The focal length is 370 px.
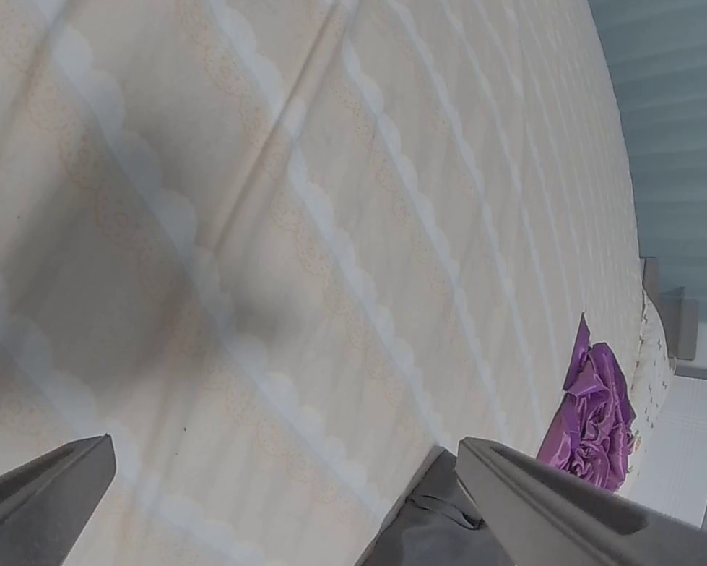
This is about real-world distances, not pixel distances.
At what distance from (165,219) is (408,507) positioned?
0.847 ft

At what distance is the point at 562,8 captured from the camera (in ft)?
1.904

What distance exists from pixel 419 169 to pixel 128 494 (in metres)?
0.248

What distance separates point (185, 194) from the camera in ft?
0.459

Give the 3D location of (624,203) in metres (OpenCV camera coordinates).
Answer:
(0.773, -0.210, 0.953)

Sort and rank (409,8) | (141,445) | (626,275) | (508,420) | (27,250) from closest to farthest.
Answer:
(27,250) → (141,445) → (409,8) → (508,420) → (626,275)

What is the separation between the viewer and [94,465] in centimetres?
7.0

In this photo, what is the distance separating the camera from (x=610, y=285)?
0.791m

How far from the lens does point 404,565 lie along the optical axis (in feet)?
0.782

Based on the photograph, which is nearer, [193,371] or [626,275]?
[193,371]

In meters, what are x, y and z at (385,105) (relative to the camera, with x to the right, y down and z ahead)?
(0.023, -0.109, 0.222)

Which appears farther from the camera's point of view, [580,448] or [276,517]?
[580,448]

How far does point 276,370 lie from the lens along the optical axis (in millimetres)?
181

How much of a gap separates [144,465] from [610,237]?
3.078 feet

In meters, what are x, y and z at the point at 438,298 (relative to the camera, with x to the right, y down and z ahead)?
(0.062, 0.012, 0.274)

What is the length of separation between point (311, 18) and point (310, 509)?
0.919ft

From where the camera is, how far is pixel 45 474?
0.057m

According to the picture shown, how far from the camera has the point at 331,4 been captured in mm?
184

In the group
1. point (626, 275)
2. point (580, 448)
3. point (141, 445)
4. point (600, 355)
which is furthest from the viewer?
point (626, 275)

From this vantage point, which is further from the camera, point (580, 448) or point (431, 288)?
point (580, 448)

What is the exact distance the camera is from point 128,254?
0.126 metres

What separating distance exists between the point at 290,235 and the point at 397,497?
0.214 metres

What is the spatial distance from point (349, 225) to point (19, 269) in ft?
0.522
